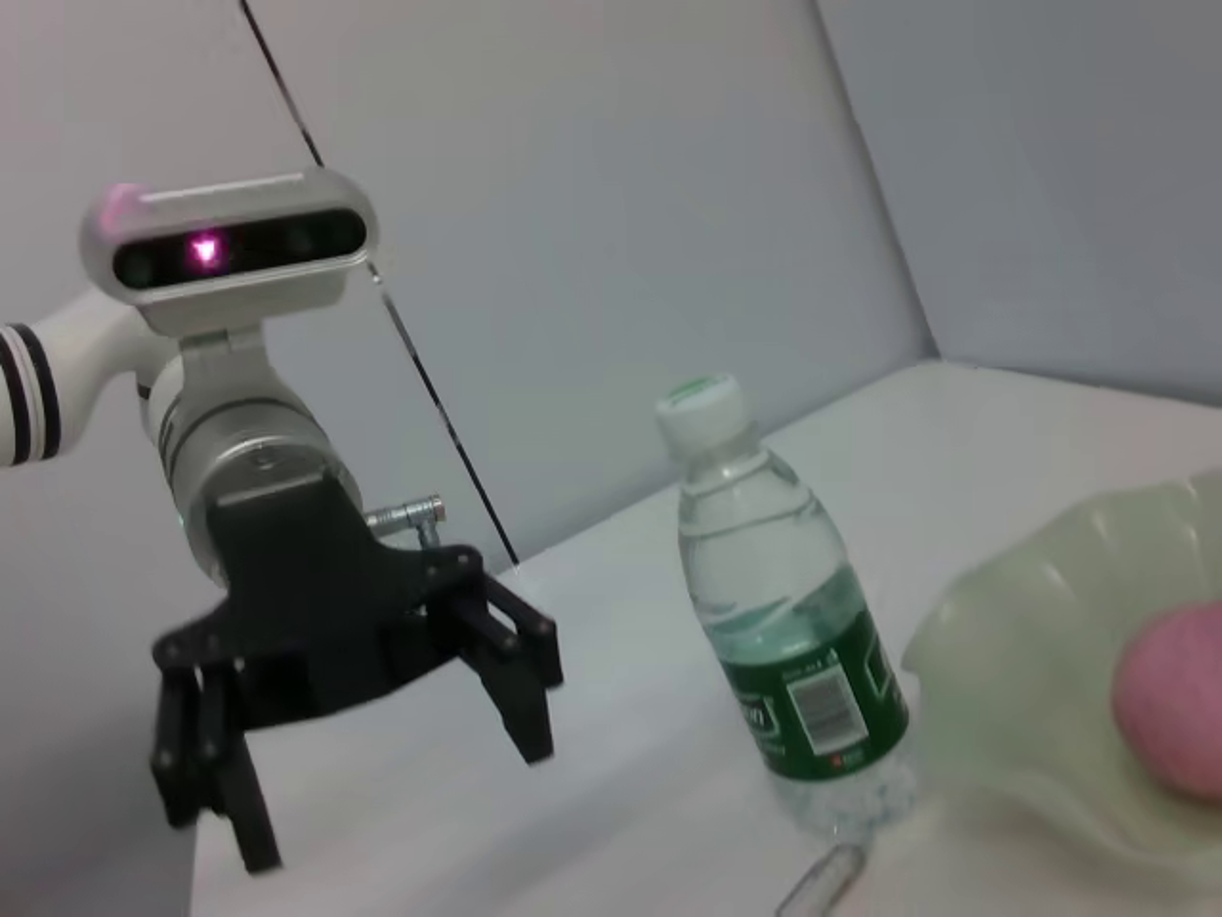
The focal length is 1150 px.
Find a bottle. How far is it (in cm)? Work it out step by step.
Pixel: (774, 587)
Opposite edges: (690, 383), (873, 832)
Size in the image = sqrt((873 - 690)^2 + (832 - 383)^2) = 485 px
Real size ≈ 18.0 cm
Depth = focal length * real size / size in the image = 1150 * 18.0 / 485 = 42.7 cm
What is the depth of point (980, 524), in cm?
61.3
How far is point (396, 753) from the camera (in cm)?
64.1
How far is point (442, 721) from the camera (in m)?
0.65
